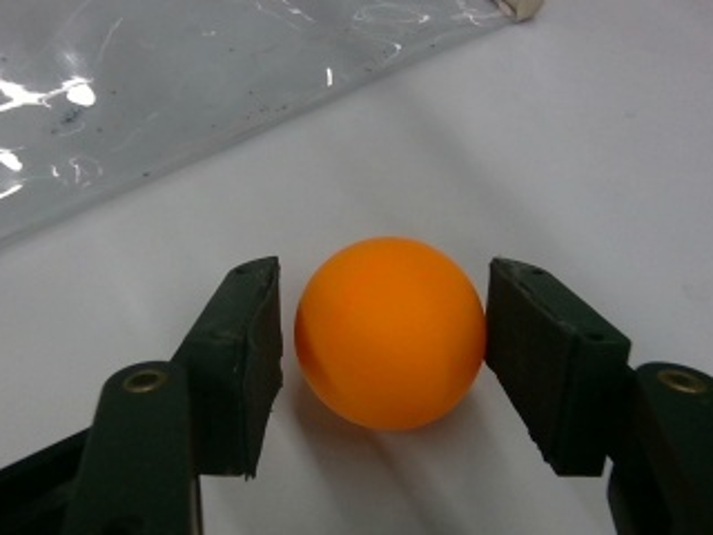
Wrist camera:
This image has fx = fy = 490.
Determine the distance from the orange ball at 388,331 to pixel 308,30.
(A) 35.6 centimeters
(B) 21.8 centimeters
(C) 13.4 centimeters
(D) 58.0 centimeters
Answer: C
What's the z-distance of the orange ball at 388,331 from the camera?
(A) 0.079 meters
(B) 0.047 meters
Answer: A
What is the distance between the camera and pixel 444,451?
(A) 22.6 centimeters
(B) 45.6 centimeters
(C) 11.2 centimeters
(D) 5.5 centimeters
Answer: C
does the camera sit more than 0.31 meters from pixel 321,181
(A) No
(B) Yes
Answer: A
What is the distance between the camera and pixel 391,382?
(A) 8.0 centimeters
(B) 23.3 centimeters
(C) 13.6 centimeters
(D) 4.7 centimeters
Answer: A
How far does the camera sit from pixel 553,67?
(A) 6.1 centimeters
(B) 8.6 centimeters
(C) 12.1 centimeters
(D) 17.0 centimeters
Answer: D
